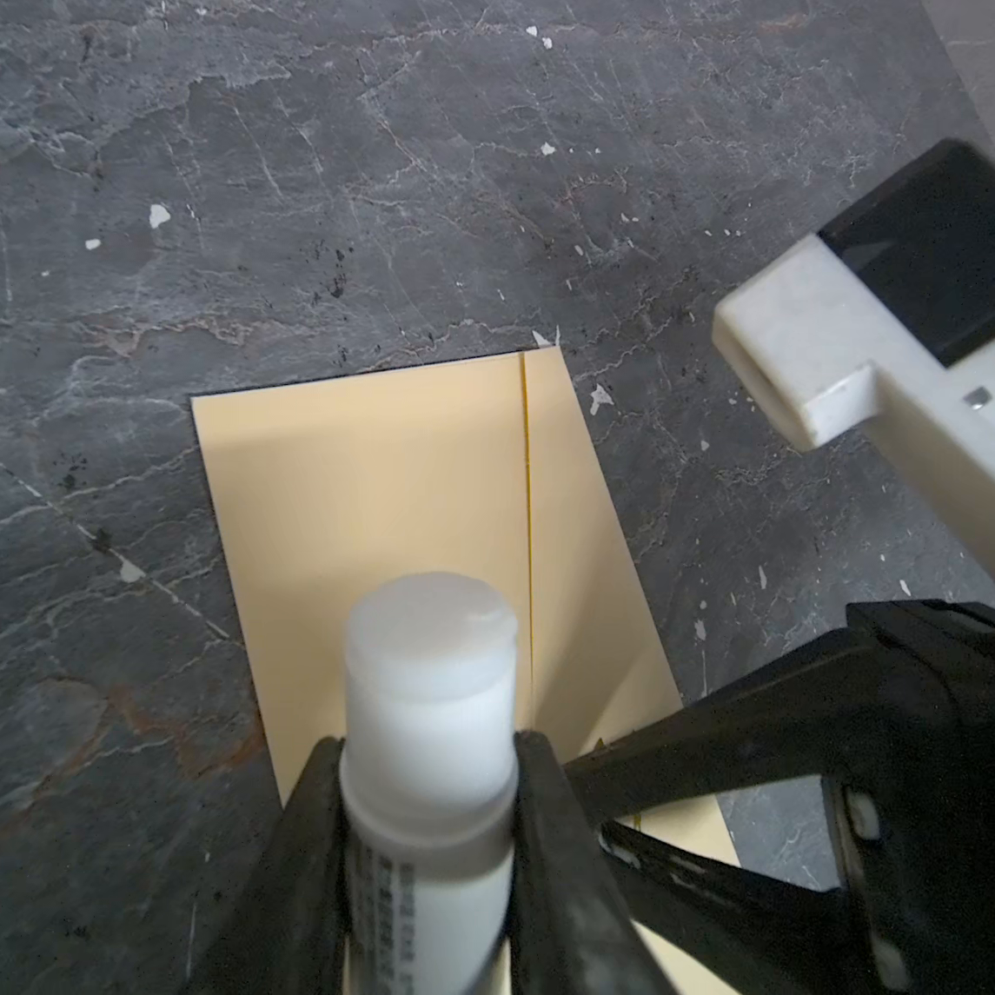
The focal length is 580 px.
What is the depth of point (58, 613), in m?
0.109
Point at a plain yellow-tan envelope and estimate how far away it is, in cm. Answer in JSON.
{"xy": [435, 467], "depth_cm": 15.2}
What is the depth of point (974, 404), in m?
0.092
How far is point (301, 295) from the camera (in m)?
0.150
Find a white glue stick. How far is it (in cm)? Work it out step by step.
Position in the image: (429, 772)
Endpoints: (340, 783), (516, 783)
Span in the image = 516 - 340 = 176 px
Real span ≈ 2.3 cm
Depth = focal length * real span / span in the image = 580 * 2.3 / 176 = 7.6 cm
